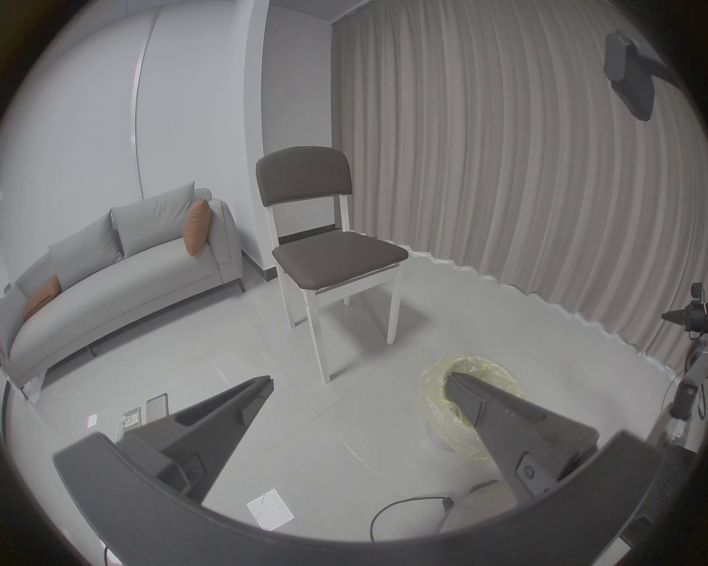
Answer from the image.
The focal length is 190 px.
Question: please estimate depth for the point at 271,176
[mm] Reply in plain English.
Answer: The distance from the camera to the point at 271,176 is 591 mm.

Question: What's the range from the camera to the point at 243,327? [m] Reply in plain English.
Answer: In camera coordinates, the point at 243,327 has a depth of 0.924 m.

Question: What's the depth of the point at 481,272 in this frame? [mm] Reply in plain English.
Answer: The range from the camera to the point at 481,272 is 1338 mm.

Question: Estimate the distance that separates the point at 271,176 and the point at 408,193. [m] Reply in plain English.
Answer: The distance of the point at 271,176 from the point at 408,193 is about 1.378 m.

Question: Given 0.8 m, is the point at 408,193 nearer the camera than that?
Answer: no

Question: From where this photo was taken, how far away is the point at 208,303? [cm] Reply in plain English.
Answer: Looking through the camera, the point at 208,303 is about 109.8 cm away.

